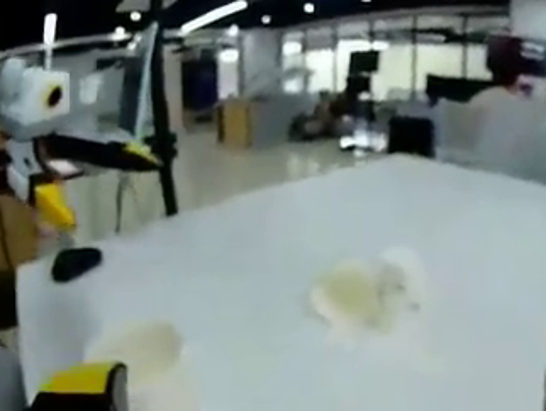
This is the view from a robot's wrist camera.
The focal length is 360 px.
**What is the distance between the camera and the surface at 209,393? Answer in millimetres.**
299 millimetres

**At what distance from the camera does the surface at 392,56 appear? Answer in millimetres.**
5328 millimetres

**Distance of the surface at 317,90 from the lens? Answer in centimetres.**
566.8 centimetres

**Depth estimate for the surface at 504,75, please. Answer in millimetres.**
2344 millimetres

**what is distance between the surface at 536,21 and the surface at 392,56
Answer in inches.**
96.7 inches

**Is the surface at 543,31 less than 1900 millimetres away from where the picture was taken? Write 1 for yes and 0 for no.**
0

